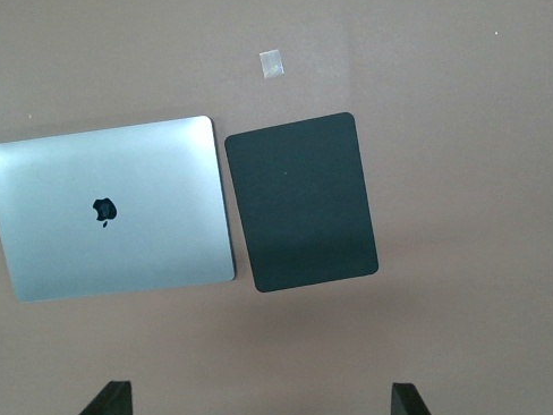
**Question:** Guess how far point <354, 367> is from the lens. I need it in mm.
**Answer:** Point <354, 367> sits about 581 mm away.

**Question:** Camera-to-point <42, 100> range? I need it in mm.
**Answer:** About 562 mm.

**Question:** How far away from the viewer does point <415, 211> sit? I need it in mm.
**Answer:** Looks like 544 mm.

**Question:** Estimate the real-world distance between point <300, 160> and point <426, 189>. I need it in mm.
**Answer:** Close to 160 mm.

